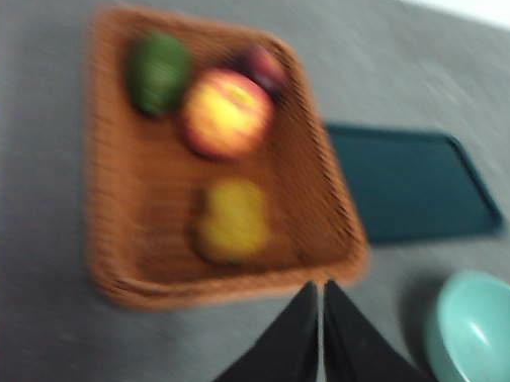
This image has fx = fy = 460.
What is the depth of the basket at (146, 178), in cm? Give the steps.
Real size ≈ 19.6 cm
Edges: (88, 157), (334, 157)
Size in the image = 334 - 88 = 246 px
Distance from the camera = focal length × real size / size in the image = 460 × 19.6 / 246 = 36.7 cm
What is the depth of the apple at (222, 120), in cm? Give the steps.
Real size ≈ 7.6 cm
Edges: (207, 156), (243, 76)
Size in the image = √((243 - 207)² + (156 - 76)²) = 88 px
Distance from the camera = focal length × real size / size in the image = 460 × 7.6 / 88 = 39.7 cm
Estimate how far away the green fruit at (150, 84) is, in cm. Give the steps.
Real size ≈ 7.1 cm
Edges: (139, 110), (173, 38)
Size in the image = √((173 - 139)² + (110 - 38)²) = 80 px
Distance from the camera = focal length × real size / size in the image = 460 × 7.1 / 80 = 40.8 cm
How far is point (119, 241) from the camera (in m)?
0.296
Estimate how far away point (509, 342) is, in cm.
42.4
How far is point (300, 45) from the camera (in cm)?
61.1
